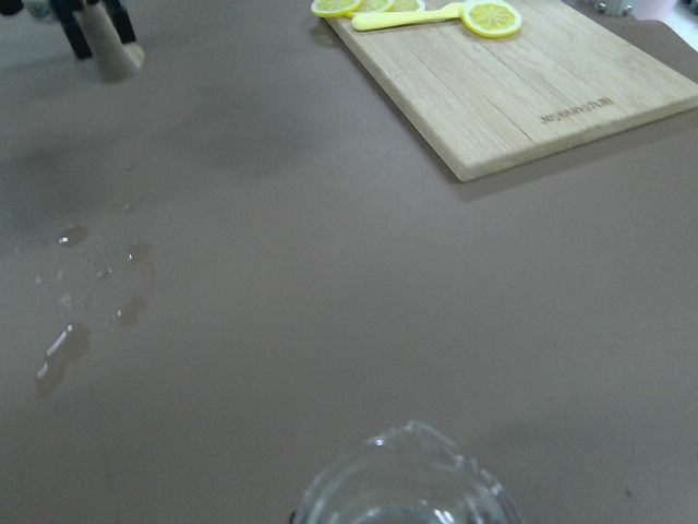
When point x=8, y=87 and point x=99, y=210 are compared by distance to the camera, the closer is point x=99, y=210.
The range from the camera to point x=200, y=35 is 57.2 cm.
Measured from the camera, point x=381, y=468 is 25.4 cm away.
The distance from point x=405, y=154 to point x=381, y=468 is 25.6 cm.
The nearer to the camera, of point x=633, y=103 and point x=223, y=239, is point x=223, y=239.
